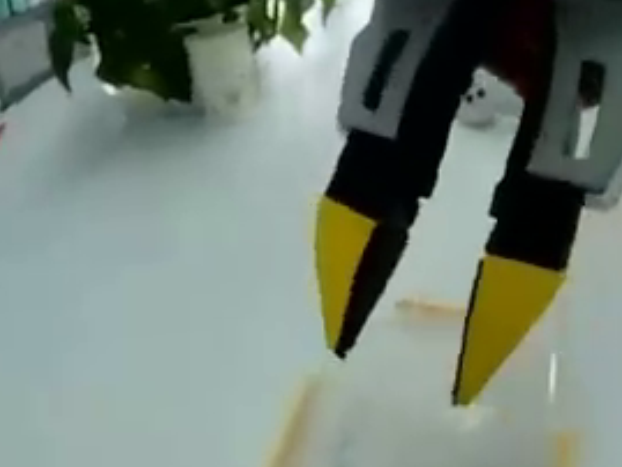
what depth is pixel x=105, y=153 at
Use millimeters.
I'd estimate 600mm.

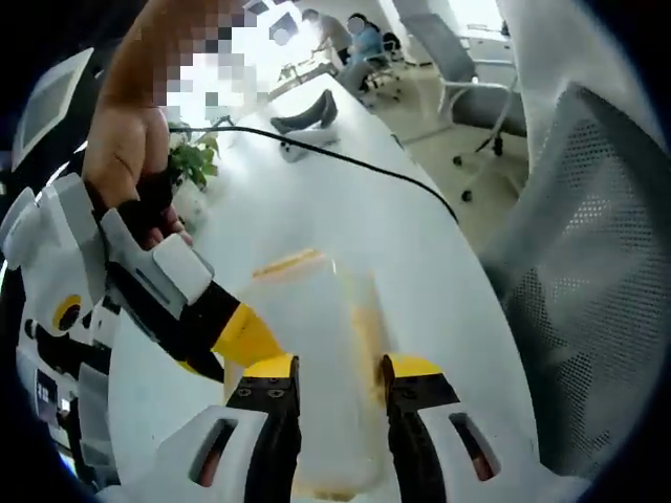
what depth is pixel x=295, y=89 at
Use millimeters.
I'd estimate 1199mm.

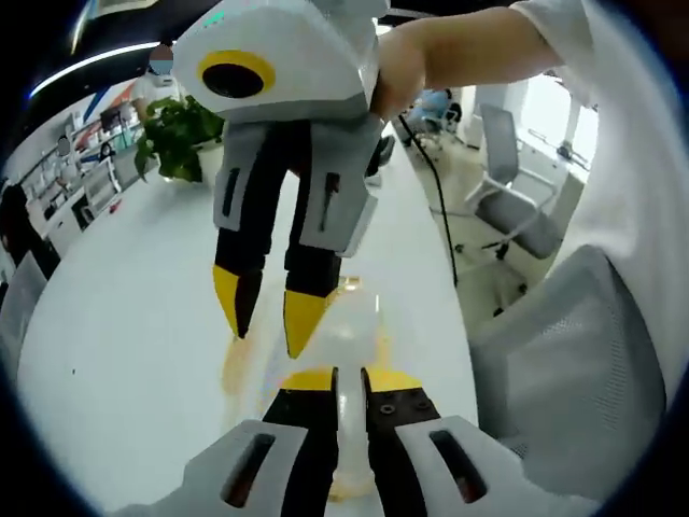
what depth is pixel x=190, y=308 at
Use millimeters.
I'd estimate 248mm.

